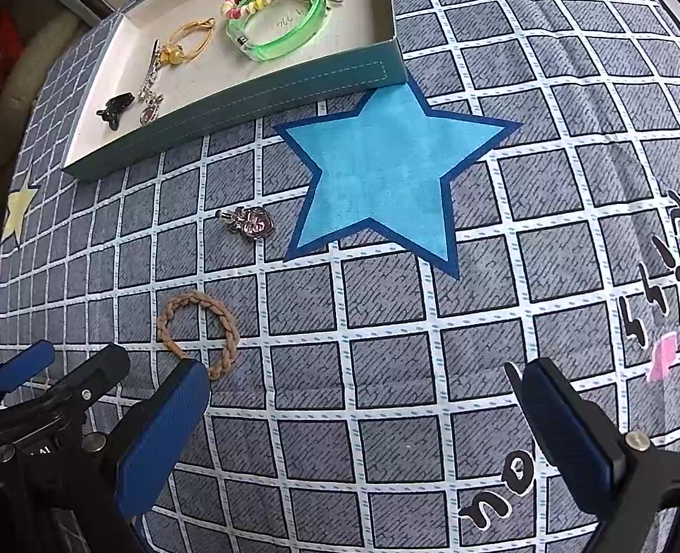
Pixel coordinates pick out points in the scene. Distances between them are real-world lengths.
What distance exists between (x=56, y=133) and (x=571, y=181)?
1.720ft

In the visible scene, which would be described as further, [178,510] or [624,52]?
[178,510]

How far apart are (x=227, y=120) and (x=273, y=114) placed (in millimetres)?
31

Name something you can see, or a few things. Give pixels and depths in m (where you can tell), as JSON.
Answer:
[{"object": "heart pendant", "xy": [249, 224], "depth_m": 0.202}, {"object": "teal tray", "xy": [229, 112], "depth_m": 0.210}, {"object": "blue star", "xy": [391, 170], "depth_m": 0.185}, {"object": "brown braided ring", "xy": [199, 330]}]

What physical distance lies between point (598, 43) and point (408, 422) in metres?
0.245

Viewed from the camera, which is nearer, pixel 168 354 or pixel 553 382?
pixel 553 382

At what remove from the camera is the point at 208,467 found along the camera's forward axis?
0.629 ft

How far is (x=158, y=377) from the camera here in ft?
0.695

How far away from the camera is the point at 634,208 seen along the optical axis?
0.139m

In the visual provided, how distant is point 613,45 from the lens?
0.494 ft

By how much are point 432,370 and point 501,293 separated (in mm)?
47

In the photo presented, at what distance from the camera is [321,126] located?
0.669 feet

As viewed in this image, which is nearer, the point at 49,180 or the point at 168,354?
the point at 168,354

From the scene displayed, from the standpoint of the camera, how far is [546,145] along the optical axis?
159mm

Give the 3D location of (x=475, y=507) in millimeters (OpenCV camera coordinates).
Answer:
(62, 111, 143)

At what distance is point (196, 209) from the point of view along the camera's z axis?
224 millimetres

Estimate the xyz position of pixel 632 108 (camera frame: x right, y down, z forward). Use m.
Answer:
(0.162, -0.092, 0.143)

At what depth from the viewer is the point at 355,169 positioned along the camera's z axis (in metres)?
0.192
